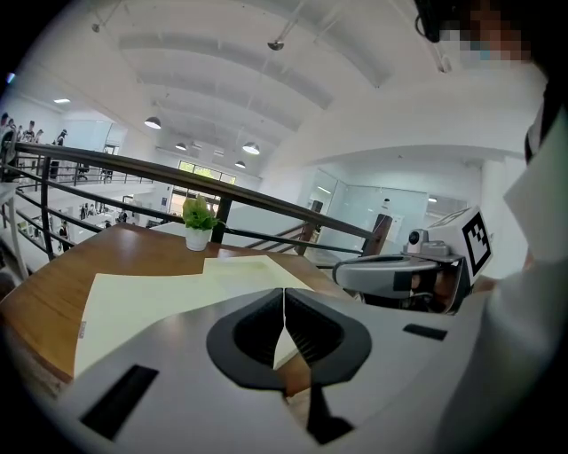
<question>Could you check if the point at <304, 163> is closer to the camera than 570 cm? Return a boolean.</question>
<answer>True</answer>
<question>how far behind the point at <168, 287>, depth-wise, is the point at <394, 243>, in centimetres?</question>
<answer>247</answer>
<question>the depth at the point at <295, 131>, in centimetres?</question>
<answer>373</answer>
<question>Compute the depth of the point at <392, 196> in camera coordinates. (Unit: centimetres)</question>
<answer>295</answer>
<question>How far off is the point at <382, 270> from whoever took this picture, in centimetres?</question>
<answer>10</answer>
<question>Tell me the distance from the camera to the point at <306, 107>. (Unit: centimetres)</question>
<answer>272</answer>
